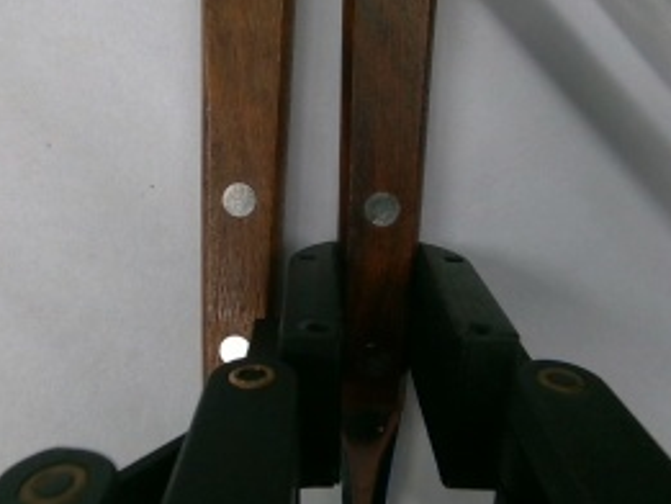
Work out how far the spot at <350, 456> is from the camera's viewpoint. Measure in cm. ~9.0cm
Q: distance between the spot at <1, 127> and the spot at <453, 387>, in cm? ~9.2cm
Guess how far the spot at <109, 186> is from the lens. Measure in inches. ~4.0in
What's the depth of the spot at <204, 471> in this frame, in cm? ~5.2cm
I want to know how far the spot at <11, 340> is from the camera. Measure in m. ~0.107m
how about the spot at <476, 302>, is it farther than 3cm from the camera yes
